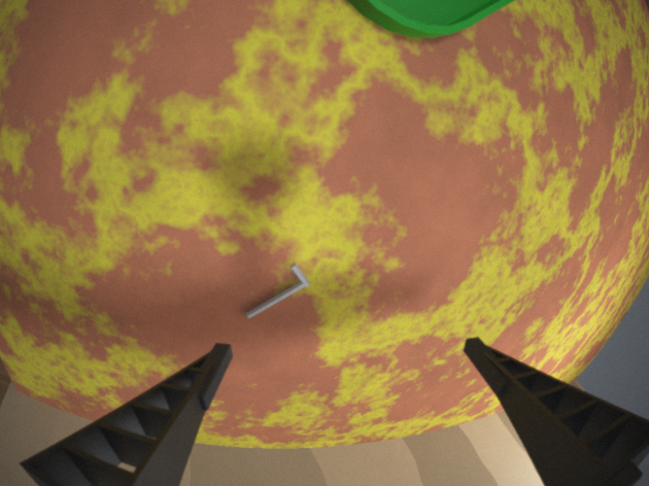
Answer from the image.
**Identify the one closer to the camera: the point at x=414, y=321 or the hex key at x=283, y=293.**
The closer one is the hex key at x=283, y=293.

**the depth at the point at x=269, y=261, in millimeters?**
I'd estimate 154 millimeters.

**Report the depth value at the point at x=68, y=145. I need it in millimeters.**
It's 95 millimeters away.

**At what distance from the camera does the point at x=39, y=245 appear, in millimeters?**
Estimated at 109 millimeters.

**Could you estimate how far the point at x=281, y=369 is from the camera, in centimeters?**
20.0 centimeters.

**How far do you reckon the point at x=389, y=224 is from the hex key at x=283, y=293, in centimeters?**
Just about 7.3 centimeters.

